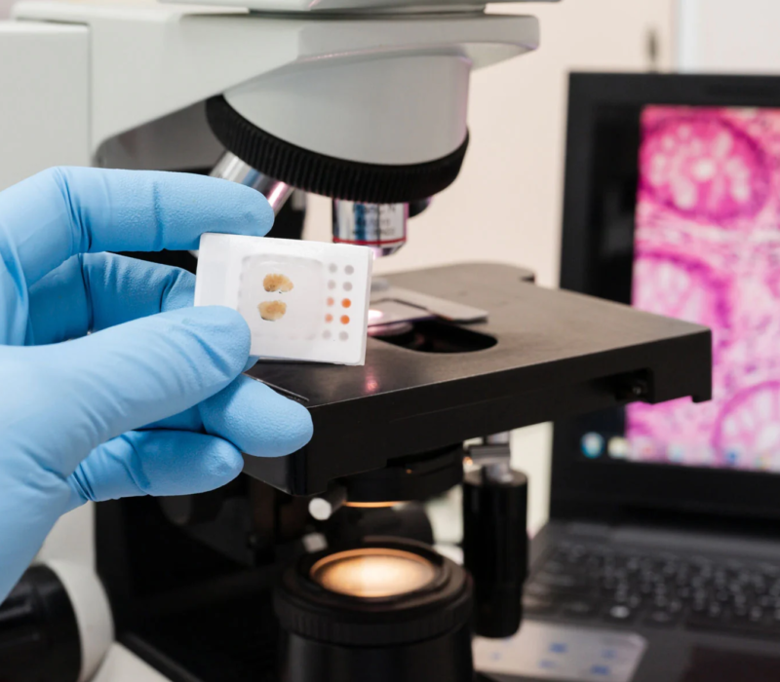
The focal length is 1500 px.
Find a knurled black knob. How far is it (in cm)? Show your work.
Pixel: (496, 549)
Edge pixels: (494, 481), (498, 635)
Apparent size = sqrt((498 - 494)^2 + (635 - 481)^2) = 154 px
Physical size ≈ 4.9 cm
Distance from the camera = focal length * physical size / apparent size = 1500 * 4.9 / 154 = 47.7 cm
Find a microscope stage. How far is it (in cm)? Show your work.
Pixel: (486, 380)
Edge pixels: (248, 458), (708, 329)
Apparent size = sqrt((708 - 248)^2 + (458 - 329)^2) = 478 px
Physical size ≈ 13.5 cm
Distance from the camera = focal length * physical size / apparent size = 1500 * 13.5 / 478 = 42.4 cm
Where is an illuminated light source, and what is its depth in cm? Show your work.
Pixel: (373, 572)
Edge pixels: (310, 573), (435, 572)
Apparent size = sqrt((435 - 310)^2 + (573 - 572)^2) = 125 px
Physical size ≈ 3.8 cm
Distance from the camera = focal length * physical size / apparent size = 1500 * 3.8 / 125 = 45.6 cm
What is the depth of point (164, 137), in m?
0.49
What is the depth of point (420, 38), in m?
0.40
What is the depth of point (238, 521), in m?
0.48
